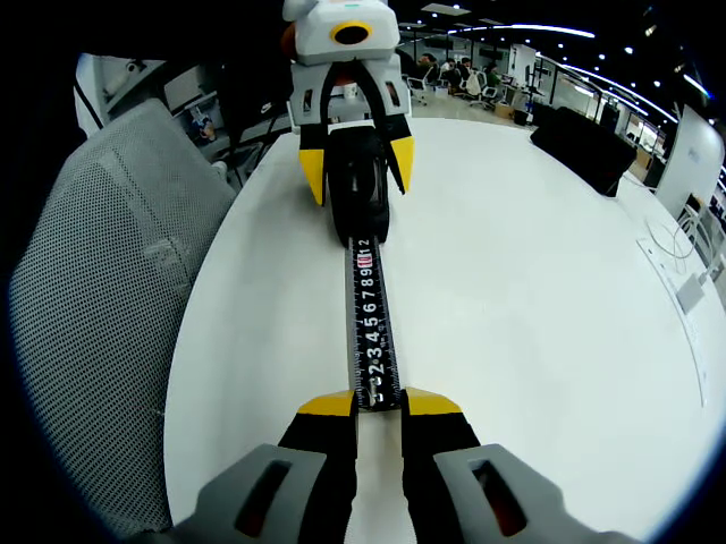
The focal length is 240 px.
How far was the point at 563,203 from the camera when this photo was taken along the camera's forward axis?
0.788ft

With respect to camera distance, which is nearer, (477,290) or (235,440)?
(235,440)

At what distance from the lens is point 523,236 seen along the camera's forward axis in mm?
199

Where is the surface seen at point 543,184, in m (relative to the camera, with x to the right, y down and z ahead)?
(0.252, -0.140, 0.269)

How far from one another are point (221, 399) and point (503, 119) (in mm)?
4514

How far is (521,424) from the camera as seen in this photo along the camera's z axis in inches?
4.05

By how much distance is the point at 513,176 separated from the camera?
10.94 inches

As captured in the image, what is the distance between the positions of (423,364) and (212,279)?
0.191 m

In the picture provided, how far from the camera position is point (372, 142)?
0.160 meters

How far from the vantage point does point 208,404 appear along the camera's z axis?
0.117m

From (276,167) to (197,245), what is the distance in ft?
0.571

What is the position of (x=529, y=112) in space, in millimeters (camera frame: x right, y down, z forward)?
(2776, -2956, 2823)

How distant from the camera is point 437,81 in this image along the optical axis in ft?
11.410

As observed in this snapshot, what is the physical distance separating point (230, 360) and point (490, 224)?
0.816 ft

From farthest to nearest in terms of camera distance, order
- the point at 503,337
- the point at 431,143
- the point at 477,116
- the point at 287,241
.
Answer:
the point at 477,116
the point at 431,143
the point at 287,241
the point at 503,337

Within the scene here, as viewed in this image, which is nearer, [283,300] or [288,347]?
[288,347]

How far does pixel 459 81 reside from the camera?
10.810ft
